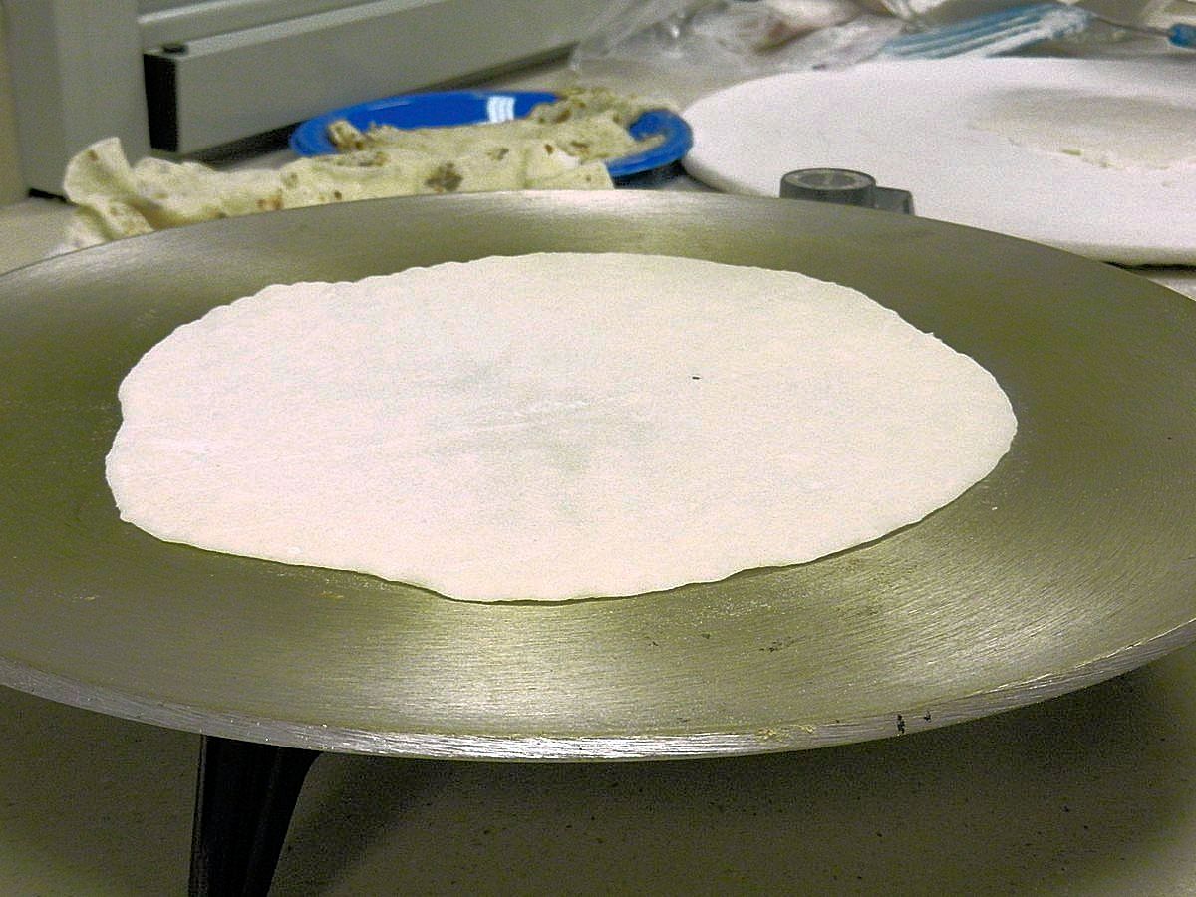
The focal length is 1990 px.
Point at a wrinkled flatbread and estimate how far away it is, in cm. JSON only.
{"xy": [551, 426], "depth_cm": 57.6}
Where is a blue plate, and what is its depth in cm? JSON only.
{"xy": [491, 113], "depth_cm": 103.2}
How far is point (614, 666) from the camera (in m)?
0.488
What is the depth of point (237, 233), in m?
0.679
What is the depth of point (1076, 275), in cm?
65.2
